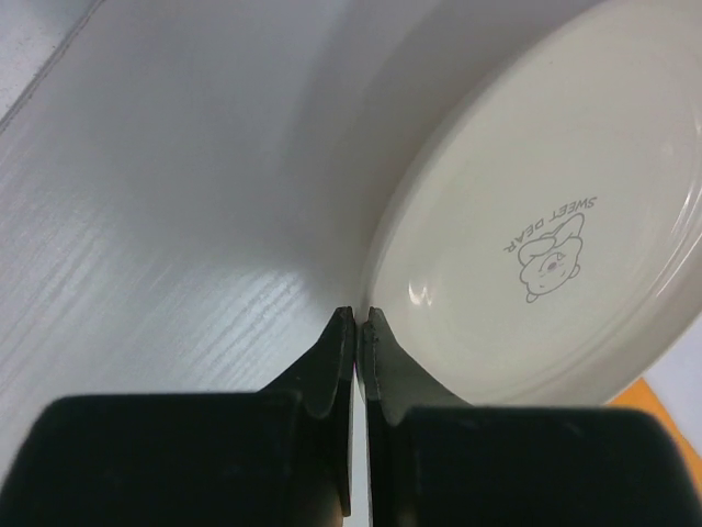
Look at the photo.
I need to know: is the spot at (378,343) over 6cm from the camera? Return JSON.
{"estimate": true}
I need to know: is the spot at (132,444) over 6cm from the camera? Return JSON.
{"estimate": false}
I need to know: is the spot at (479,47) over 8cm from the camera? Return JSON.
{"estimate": true}
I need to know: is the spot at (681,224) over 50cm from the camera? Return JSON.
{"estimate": false}
